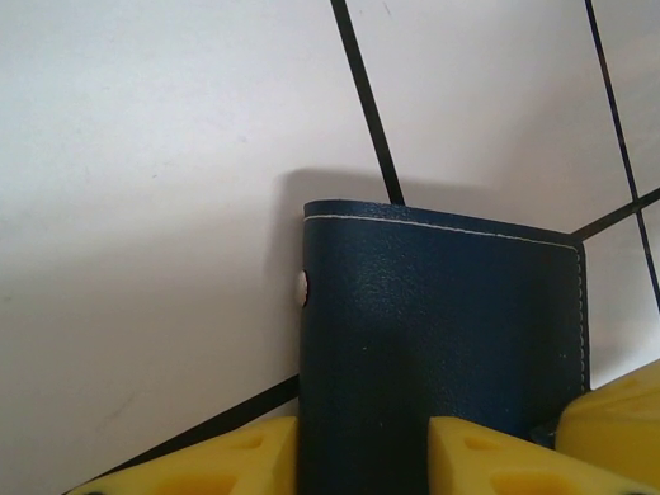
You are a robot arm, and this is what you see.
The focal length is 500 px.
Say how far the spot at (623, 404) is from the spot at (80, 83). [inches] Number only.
4.2
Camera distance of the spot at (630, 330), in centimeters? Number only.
15.2
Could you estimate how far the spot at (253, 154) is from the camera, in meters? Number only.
0.093
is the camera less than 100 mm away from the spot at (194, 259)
Yes.
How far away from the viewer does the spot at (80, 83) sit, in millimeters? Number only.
79
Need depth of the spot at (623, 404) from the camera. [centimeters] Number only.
8.9
